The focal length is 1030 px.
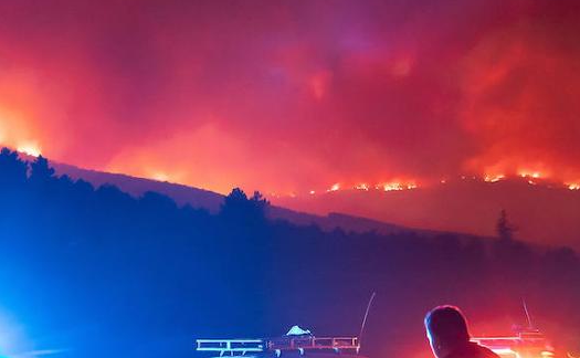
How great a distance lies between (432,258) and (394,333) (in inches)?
1320

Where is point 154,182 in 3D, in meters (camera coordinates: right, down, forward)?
(-7.34, 0.22, 54.99)

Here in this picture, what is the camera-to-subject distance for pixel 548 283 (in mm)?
66977

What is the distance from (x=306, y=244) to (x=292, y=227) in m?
2.33

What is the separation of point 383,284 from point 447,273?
8294mm

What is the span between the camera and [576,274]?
6955cm

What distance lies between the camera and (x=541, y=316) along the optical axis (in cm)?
5705

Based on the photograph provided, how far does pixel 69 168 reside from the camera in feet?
154

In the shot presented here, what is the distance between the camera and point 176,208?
47112mm

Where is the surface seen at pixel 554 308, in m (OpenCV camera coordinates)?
(14.55, 7.23, 59.71)

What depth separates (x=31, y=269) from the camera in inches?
1397

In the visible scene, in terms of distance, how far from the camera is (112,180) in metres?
48.1

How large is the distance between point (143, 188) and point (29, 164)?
418 inches

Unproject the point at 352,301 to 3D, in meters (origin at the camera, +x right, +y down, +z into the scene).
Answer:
(3.04, 6.04, 51.69)

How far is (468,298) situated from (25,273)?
32.2 m

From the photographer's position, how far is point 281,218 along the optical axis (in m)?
63.2

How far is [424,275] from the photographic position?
63.9m

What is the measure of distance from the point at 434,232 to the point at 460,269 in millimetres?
12019
